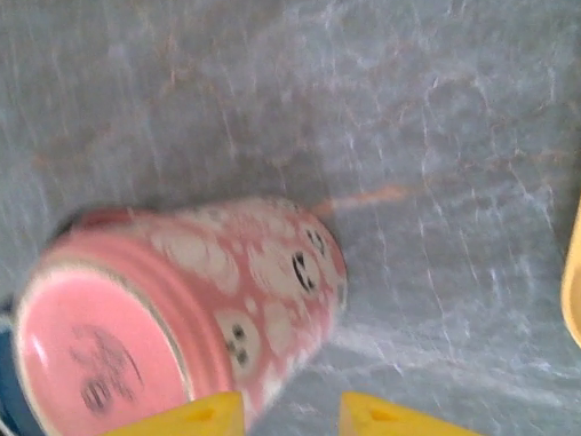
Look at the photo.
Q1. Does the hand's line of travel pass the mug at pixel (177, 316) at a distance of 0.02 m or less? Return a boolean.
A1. false

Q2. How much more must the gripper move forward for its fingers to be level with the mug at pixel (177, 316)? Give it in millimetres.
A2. 30 mm

